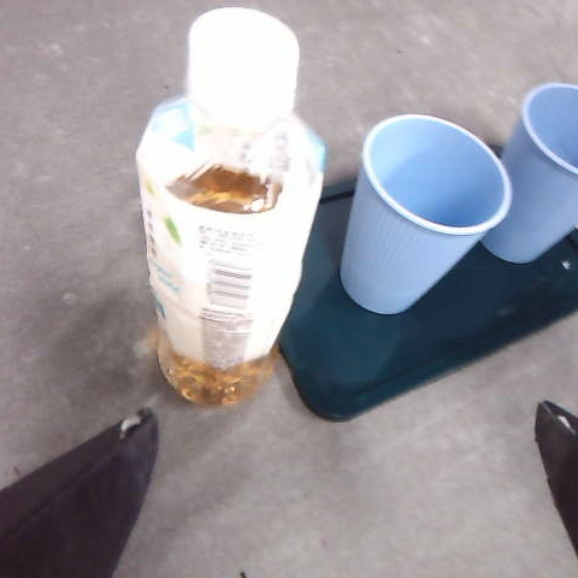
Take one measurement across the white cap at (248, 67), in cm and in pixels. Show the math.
Physical size ≈ 3.0 cm
Opposite edges: (188, 65), (296, 69)
Size in pixels = √((296 − 188)² + (69 − 65)²) = 108 px
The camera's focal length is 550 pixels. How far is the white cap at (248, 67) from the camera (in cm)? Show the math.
Distance from the camera = focal length × physical size / size in pixels = 550 × 3.0 / 108 = 15.3 cm
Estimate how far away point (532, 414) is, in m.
0.36
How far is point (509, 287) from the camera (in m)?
0.40
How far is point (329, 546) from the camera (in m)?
0.29
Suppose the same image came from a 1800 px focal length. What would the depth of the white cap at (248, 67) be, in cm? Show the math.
Distance from the camera = focal length × physical size / size in pixels = 1800 × 3.0 / 108 = 50.0 cm
